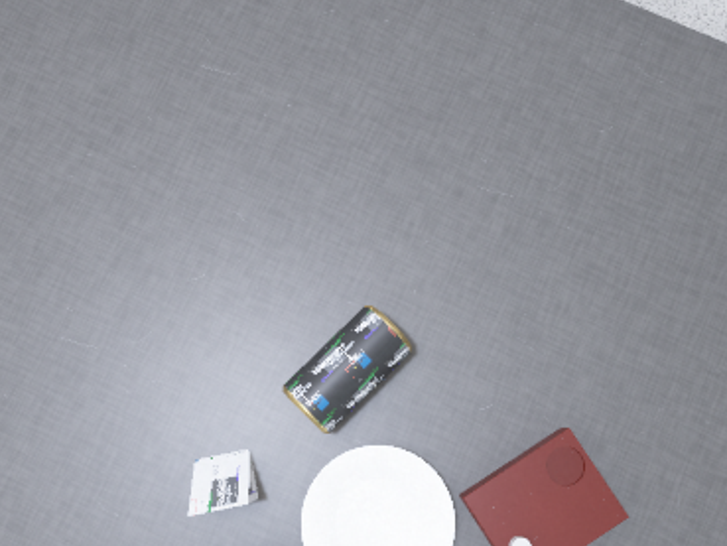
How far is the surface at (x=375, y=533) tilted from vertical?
90 degrees
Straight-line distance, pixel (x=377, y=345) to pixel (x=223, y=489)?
0.202 metres
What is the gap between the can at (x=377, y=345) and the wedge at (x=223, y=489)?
0.067 metres
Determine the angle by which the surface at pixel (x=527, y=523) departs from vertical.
90 degrees
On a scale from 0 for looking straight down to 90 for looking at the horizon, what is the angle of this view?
13 degrees
